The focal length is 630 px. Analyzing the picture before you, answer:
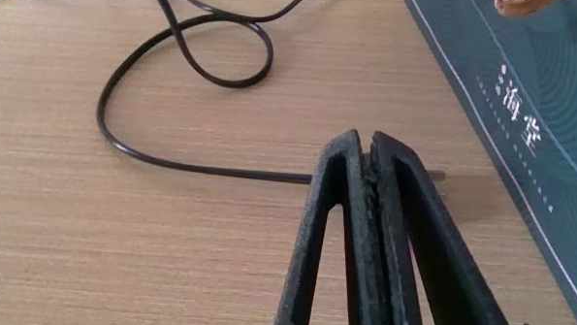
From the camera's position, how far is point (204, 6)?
1.419ft

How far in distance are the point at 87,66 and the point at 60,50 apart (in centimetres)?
2.6

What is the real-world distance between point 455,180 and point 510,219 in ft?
0.113

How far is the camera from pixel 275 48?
0.396 meters

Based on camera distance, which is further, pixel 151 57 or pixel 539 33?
pixel 151 57

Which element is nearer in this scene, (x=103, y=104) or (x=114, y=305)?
(x=114, y=305)

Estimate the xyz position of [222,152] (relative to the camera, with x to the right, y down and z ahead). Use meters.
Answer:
(-0.035, -0.005, 0.334)

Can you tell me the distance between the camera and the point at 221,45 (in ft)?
1.326

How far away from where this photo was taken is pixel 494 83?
1.030 ft

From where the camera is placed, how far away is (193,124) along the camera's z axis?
0.349m

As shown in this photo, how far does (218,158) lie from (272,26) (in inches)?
4.87

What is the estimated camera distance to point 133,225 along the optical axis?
0.986 feet

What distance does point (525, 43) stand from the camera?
0.276 meters

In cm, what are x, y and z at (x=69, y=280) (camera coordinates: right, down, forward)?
(-9.6, 5.2, 27.9)

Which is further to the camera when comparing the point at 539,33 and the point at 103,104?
the point at 103,104

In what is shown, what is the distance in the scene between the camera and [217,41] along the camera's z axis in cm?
40.6

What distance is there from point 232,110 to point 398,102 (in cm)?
9.5

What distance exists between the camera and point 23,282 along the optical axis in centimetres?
27.9

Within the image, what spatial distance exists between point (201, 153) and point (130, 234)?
0.060m

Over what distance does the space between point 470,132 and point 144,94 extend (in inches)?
7.38

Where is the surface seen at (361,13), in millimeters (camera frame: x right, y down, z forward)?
(49, -100, 421)
